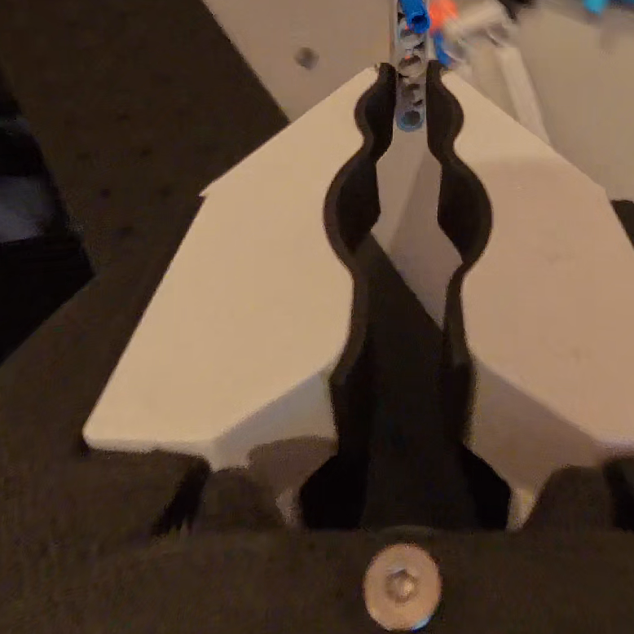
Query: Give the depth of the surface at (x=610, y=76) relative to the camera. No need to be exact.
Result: Roughly 19 cm.
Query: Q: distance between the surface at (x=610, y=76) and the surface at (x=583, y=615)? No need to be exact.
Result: Roughly 18 cm.
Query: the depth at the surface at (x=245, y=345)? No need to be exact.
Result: Roughly 8 cm.
